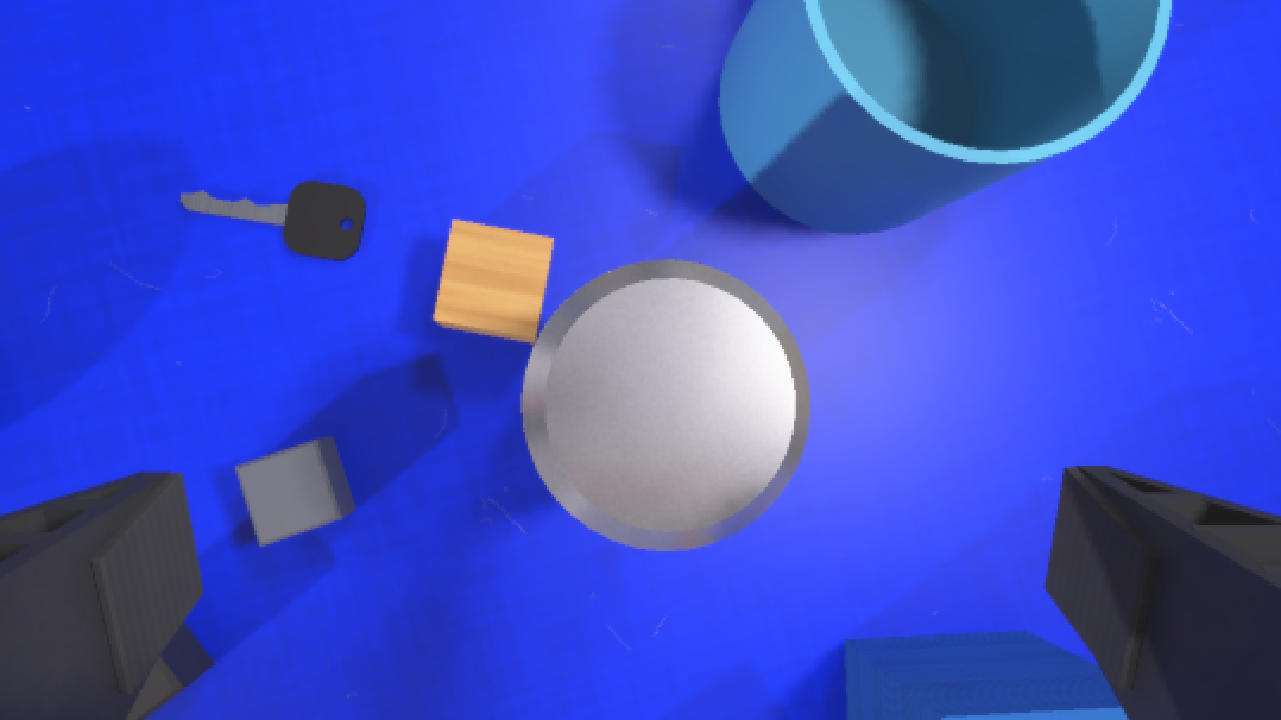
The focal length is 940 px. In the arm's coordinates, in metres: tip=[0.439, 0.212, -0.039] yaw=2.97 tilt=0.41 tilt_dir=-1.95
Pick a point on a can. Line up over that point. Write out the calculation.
Can: at (666, 405)
Going straight down, the gripper lands at: (597, 491)
Offset right in the picture ~ 0.013 m
Offset up in the picture ~ 0.015 m
Picture right, in the arm's axes = (cos(yaw), sin(yaw)) = (cos(2.97), sin(2.97)) = (-0.985, 0.171)
Picture up, in the arm's axes = (-sin(yaw), cos(yaw)) = (-0.171, -0.985)
Move = offset right * picture right + offset up * picture up = 0.013 * (-0.985, 0.171) + 0.015 * (-0.171, -0.985) = (-0.015, -0.013) m
New position = tip + move = (0.439, 0.212) + (-0.015, -0.013) = (0.424, 0.199) m
Length of the move = sqrt((-0.015)**2 + (-0.013)**2) = 0.01985 m
Already lined up (within 0.02 m)? 0.01985 < 0.02, so yes
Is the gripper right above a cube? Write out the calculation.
Cube: at (493, 281)
Going straight down, the gripper lands at: (597, 491)
Offset right in the picture ~ -0.023 m
Offset up in the picture ~ 0.050 m
Picture right, in the arm's axes = (cos(yaw), sin(yaw)) = (cos(2.97), sin(2.97)) = (-0.985, 0.171)
Picture up, in the arm's axes = (-sin(yaw), cos(yaw)) = (-0.171, -0.985)
Move = offset right * picture right + offset up * picture up = -0.023 * (-0.985, 0.171) + 0.050 * (-0.171, -0.985) = (0.014, -0.053) m
New position = tip + move = (0.439, 0.212) + (0.014, -0.053) = (0.453, 0.159) m
Length of the move = sqrt(0.014**2 + (-0.053)**2) = 0.055 m
Lined up (within 0.02 m)? 0.055 >= 0.02, so no
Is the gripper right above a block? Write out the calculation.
Block: at (295, 490)
Going straight down, the gripper lands at: (597, 491)
Offset right in the picture ~ -0.080 m
Offset up in the picture ~ -0.010 m
Picture right, in the arm's axes = (cos(yaw), sin(yaw)) = (cos(2.97), sin(2.97)) = (-0.985, 0.171)
Picture up, in the arm's axes = (-sin(yaw), cos(yaw)) = (-0.171, -0.985)
Move = offset right * picture right + offset up * picture up = -0.080 * (-0.985, 0.171) + (-0.010) * (-0.171, -0.985) = (0.081, -0.004) m
New position = tip + move = (0.439, 0.212) + (0.081, -0.004) = (0.520, 0.208) m
Length of the move = sqrt(0.081**2 + (-0.004)**2) = 0.081 m
Lined up (within 0.02 m)? 0.081 >= 0.02, so no
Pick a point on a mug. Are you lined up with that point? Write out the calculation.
Mug: at (942, 5)
Going straight down, the gripper lands at: (597, 491)
Offset right in the picture ~ 0.123 m
Offset up in the picture ~ 0.143 m
Picture right, in the arm's axes = (cos(yaw), sin(yaw)) = (cos(2.97), sin(2.97)) = (-0.985, 0.171)
Picture up, in the arm's axes = (-sin(yaw), cos(yaw)) = (-0.171, -0.985)
Move = offset right * picture right + offset up * picture up = 0.123 * (-0.985, 0.171) + 0.143 * (-0.171, -0.985) = (-0.146, -0.120) m
New position = tip + move = (0.439, 0.212) + (-0.146, -0.120) = (0.293, 0.092) m
Length of the move = sqrt((-0.146)**2 + (-0.120)**2) = 0.189 m
Lined up (within 0.02 m)? 0.189 >= 0.02, so no
